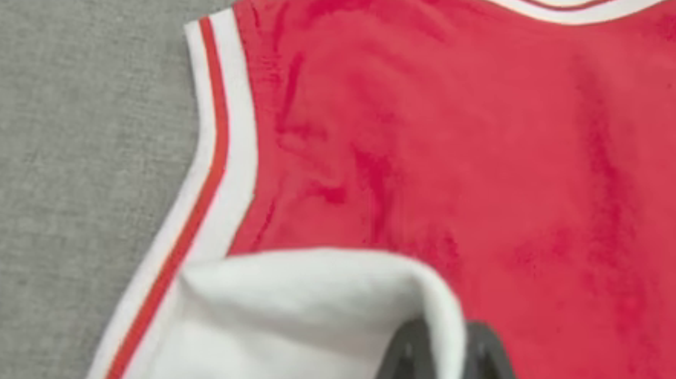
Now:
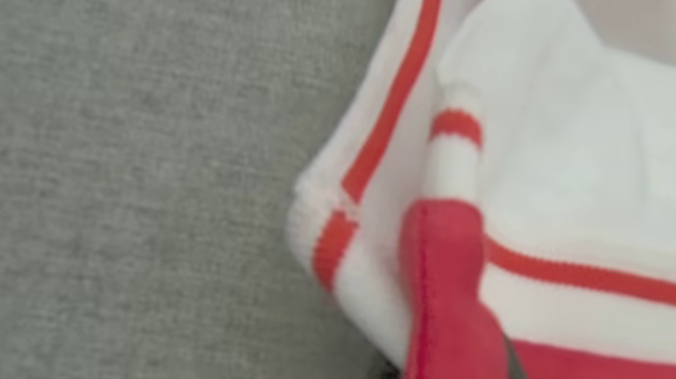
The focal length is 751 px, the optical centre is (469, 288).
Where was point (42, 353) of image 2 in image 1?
out of view
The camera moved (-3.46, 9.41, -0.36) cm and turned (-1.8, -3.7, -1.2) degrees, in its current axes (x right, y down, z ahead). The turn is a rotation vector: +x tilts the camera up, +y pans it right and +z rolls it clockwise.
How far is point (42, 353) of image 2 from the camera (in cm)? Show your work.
Same point in image 1: out of view, so can't triangulate
Depth ~ 10.5 cm
